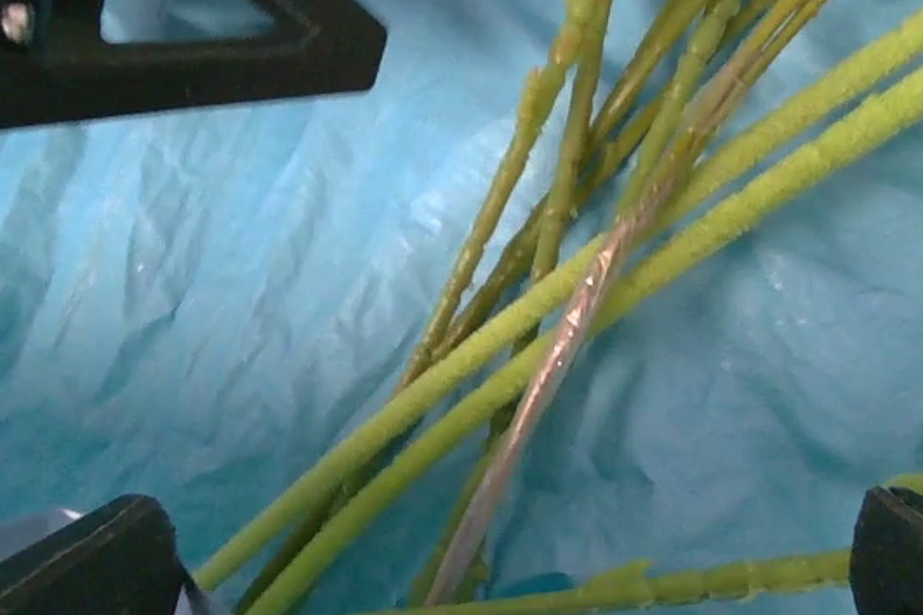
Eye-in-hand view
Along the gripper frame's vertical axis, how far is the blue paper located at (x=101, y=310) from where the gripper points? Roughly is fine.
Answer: down: 5 cm
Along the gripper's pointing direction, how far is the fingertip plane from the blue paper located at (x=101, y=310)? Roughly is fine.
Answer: 14 cm
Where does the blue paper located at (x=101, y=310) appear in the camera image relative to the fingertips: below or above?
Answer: above
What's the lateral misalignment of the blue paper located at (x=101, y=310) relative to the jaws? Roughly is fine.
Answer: left: 14 cm
